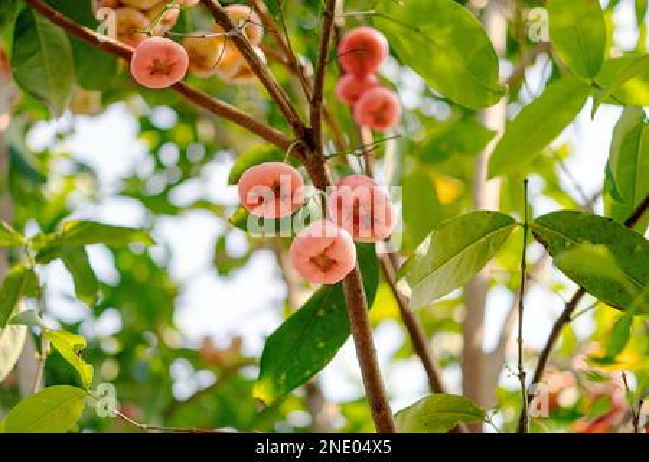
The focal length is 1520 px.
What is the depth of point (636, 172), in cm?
101.1
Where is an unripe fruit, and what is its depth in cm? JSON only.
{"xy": [271, 189], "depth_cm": 92.4}
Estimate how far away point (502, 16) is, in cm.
152.1
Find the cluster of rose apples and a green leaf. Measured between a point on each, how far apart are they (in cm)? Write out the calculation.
Cluster of rose apples: pixel (328, 233), depth ≈ 90.4 cm
Green leaf: pixel (310, 335), depth ≈ 109.0 cm
Offset across the image ≈ 7.5 cm
Depth offset = 109.0 - 90.4 = 18.6 cm
Straight-line distance = sqrt(offset across the image^2 + depth offset^2) = sqrt(7.5^2 + 18.6^2) = 20.1 cm
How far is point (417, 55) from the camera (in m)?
1.043
